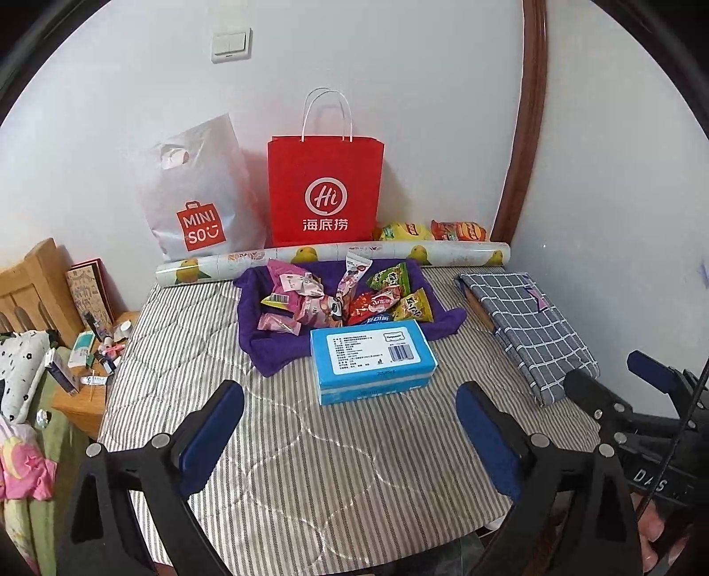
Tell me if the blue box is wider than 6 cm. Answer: yes
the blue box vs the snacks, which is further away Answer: snacks
